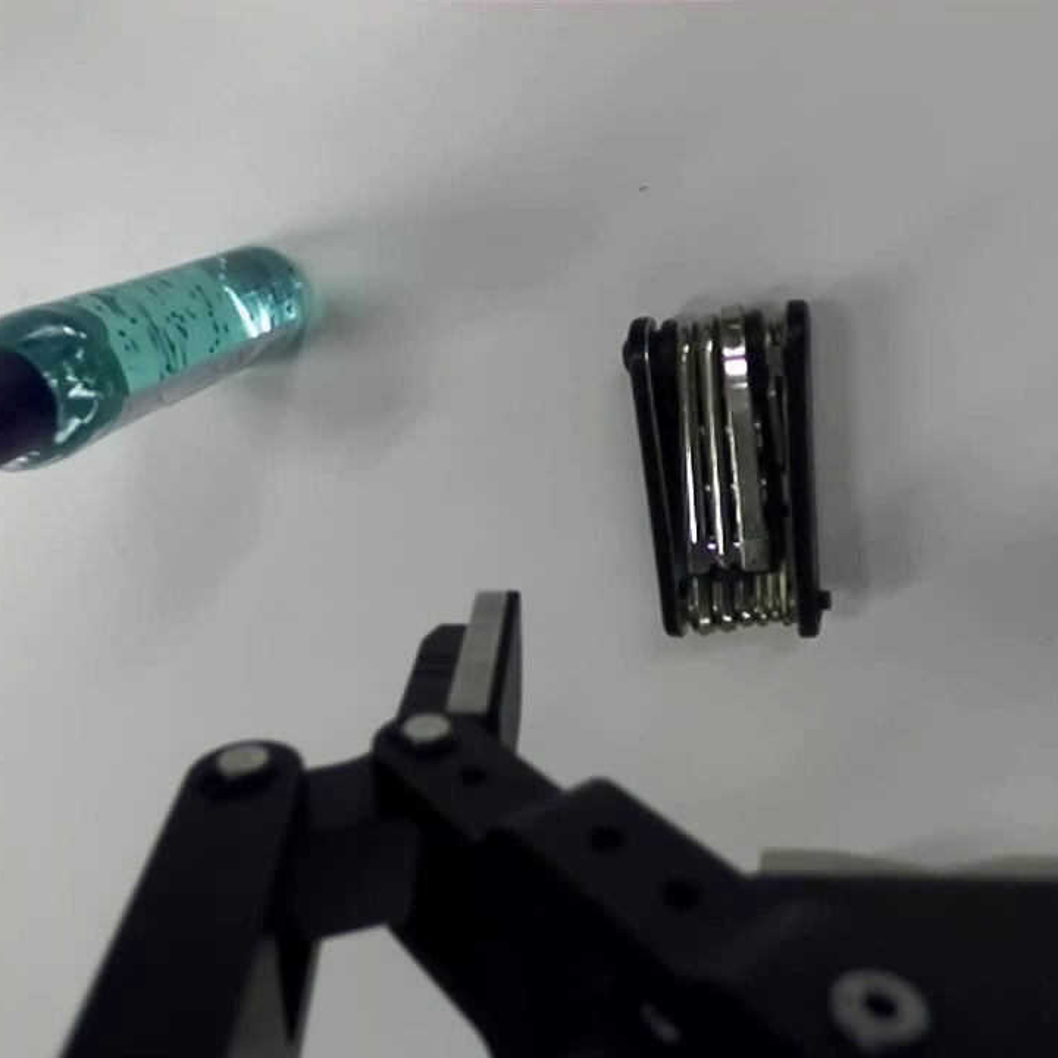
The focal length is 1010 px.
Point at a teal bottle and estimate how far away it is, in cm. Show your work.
Position in the image: (122, 354)
Edges: (57, 299), (120, 427)
Apparent size = √((120 − 57)² + (427 − 299)²) = 143 px
Real size ≈ 3.0 cm
Depth = focal length × real size ÷ apparent size = 1010 × 3.0 ÷ 143 = 21.2 cm
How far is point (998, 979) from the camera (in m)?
0.08
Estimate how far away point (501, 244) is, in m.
0.27
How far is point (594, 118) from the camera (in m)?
0.25
